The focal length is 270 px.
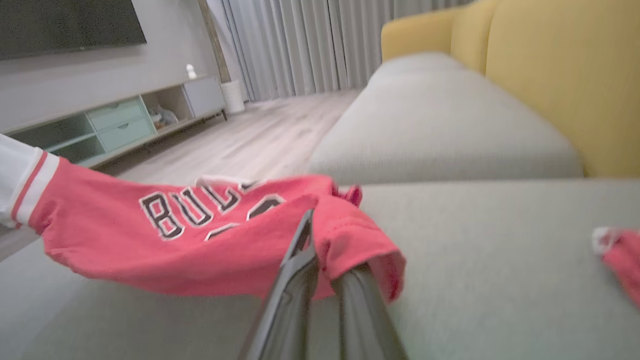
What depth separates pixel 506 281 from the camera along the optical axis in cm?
19.8

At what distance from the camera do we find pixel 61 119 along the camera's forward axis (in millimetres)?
1636

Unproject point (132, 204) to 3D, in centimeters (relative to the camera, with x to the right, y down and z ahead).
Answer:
(-17.0, 2.2, 24.0)

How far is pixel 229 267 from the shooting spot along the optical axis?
15.8 cm

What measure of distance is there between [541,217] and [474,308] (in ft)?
0.49

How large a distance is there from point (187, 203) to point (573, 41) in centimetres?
80.0

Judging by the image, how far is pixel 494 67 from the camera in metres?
1.15

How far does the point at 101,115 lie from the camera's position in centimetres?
183.0

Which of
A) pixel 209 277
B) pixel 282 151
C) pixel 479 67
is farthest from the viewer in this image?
pixel 282 151

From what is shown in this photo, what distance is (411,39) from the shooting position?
2.52 meters

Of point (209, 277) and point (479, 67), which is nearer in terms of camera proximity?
point (209, 277)

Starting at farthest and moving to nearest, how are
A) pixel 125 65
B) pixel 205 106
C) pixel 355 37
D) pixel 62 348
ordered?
1. pixel 355 37
2. pixel 205 106
3. pixel 125 65
4. pixel 62 348

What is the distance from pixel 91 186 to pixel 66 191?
0.02 meters

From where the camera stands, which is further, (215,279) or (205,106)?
(205,106)

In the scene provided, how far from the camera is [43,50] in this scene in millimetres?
1723

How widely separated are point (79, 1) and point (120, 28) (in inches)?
12.63

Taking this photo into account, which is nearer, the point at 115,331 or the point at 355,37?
the point at 115,331

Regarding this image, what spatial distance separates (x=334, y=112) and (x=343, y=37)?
4.578ft

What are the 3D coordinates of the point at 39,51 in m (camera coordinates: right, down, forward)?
(-1.829, -0.840, 1.703)

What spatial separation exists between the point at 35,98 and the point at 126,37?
90.0 centimetres

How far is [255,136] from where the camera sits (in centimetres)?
224.0

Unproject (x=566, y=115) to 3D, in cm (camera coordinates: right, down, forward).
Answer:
(54.1, -14.4, 57.3)

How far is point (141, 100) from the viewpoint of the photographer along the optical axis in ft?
6.89
